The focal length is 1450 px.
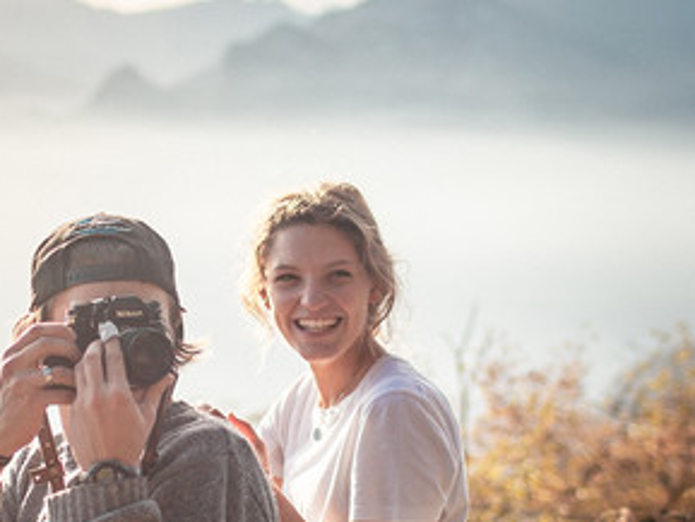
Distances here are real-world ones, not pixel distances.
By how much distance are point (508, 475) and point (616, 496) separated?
1419 millimetres

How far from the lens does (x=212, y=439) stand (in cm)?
241

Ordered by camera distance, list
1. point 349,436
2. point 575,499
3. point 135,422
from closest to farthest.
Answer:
point 135,422, point 349,436, point 575,499

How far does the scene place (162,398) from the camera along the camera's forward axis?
2.52 m

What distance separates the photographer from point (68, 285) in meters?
2.58

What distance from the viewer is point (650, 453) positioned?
16.0 meters

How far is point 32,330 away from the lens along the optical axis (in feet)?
7.83

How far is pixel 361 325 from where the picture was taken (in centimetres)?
349

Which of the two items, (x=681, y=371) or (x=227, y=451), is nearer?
(x=227, y=451)

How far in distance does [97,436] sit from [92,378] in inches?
3.7

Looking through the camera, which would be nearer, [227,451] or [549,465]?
[227,451]

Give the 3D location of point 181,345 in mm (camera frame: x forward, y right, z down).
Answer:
(2642, -306, 155)

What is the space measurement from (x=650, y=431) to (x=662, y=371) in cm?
124

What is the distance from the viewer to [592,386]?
1822cm

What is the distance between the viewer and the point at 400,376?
328 centimetres

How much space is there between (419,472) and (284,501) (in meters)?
0.29

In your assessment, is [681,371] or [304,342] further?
[681,371]

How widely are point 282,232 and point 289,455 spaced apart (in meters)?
0.58

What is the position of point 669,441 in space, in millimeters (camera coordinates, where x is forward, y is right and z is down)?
(16172, 3569, 2011)

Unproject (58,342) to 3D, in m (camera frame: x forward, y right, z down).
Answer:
(2.41, -0.49, 0.14)

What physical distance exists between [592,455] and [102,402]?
14.1m

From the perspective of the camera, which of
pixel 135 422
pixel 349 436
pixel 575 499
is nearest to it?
pixel 135 422

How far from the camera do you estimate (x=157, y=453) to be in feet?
7.91
